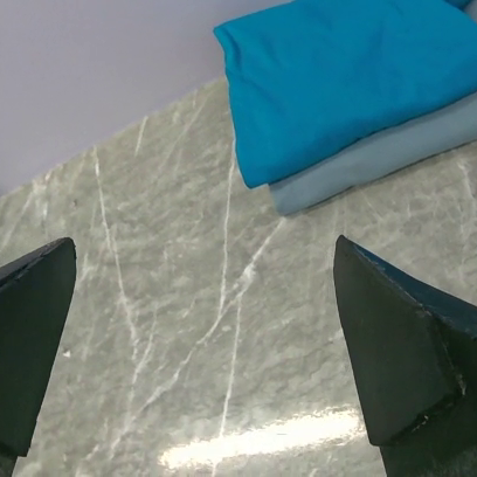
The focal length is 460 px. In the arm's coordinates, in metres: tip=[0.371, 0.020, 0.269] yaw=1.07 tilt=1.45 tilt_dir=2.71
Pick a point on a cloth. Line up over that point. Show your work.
Cloth: pixel (330, 68)
Where the gripper would land: (396, 378)
Gap right in the image ~ 0.008 m (as if seen from straight overhead; perspective puts the point's pixel left of the landing spot)
Gap up in the image ~ 0.247 m
Image right, in the arm's axes = (cos(yaw), sin(yaw)) = (cos(1.07), sin(1.07)) = (0.480, 0.877)
Image up, in the arm's axes = (-sin(yaw), cos(yaw)) = (-0.877, 0.480)
Move = gap right * image right + gap up * image up = 0.008 * (0.480, 0.877) + 0.247 * (-0.877, 0.480) = (-0.213, 0.126) m
Target = tip + move = (0.371, 0.020) + (-0.213, 0.126) = (0.158, 0.146) m
Distance to move = sqrt((-0.213)**2 + 0.126**2) = 0.247 m
Lined up already (within 0.02 m)? 0.247 >= 0.02, so no
